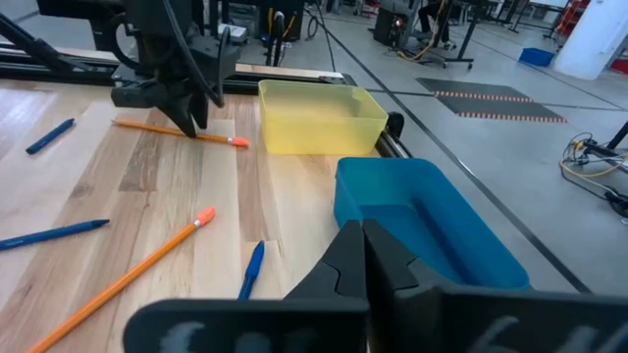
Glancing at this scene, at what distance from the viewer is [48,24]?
2821 millimetres

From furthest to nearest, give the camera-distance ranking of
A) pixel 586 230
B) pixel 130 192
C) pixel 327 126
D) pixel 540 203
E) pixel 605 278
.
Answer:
pixel 540 203 > pixel 586 230 > pixel 605 278 > pixel 327 126 > pixel 130 192

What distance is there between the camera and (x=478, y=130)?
9.242 feet

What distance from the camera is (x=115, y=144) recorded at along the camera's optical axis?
419 mm

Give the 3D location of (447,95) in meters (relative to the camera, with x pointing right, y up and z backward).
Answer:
(1.407, 0.909, -3.441)

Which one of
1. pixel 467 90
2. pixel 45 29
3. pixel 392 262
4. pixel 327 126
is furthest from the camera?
pixel 467 90

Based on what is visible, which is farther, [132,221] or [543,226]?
[543,226]

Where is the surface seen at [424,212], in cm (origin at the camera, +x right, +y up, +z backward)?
(13.1, -4.1, -39.4)

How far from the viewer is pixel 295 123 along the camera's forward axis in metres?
0.438

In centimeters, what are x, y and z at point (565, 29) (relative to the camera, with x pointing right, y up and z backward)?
(450.7, 272.7, -573.2)

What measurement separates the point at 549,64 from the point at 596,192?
4.081 m

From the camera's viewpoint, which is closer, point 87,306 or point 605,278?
point 87,306

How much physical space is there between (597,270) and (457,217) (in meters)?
1.837

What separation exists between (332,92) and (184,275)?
1.290 ft

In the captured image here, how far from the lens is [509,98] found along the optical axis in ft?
12.232

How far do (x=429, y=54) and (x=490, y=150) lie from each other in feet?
8.358

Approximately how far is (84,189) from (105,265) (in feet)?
0.379

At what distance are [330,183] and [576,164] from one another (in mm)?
2968

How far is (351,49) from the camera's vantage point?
4.386 meters

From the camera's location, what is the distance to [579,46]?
475.3 centimetres

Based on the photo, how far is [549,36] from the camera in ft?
19.918

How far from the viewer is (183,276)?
0.925 ft

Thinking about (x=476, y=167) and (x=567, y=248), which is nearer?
(x=567, y=248)
